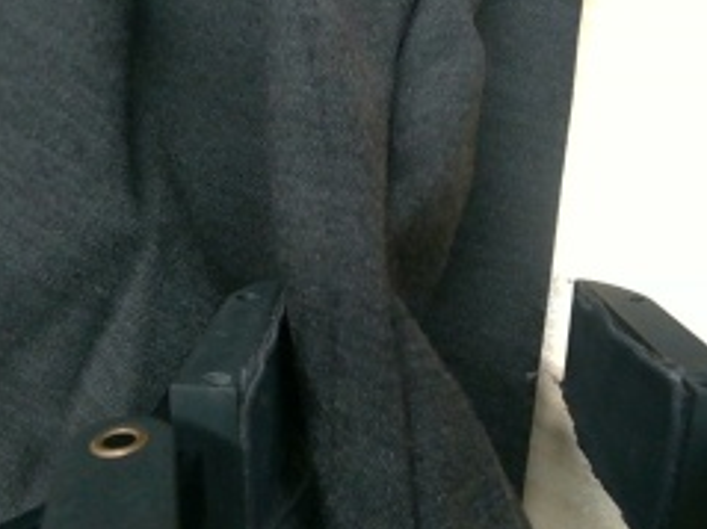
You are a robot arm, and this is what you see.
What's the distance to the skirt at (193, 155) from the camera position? ~124 mm
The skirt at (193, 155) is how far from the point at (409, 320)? ~57 mm
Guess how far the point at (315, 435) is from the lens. ~87 mm
